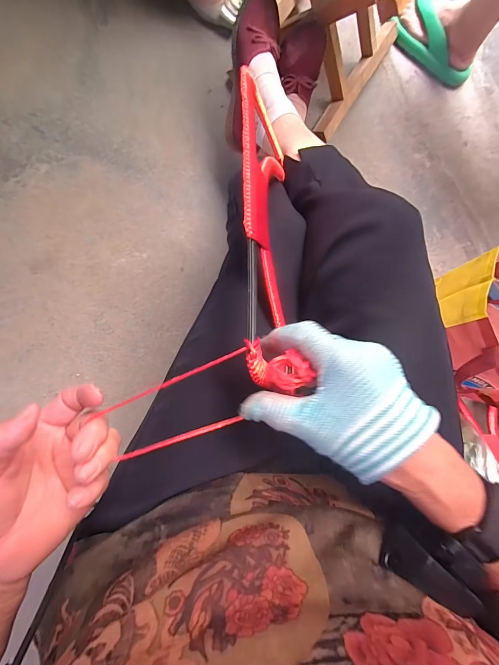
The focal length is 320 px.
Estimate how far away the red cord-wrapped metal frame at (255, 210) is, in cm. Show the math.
Edge pixels: (241, 67), (290, 394)
Physical size ≈ 32.3 cm
Apparent size = √((290 - 241)² + (394 - 67)²) = 331 px
Depth = focal length · physical size / apparent size = 320 · 32.3 / 331 = 31.2 cm
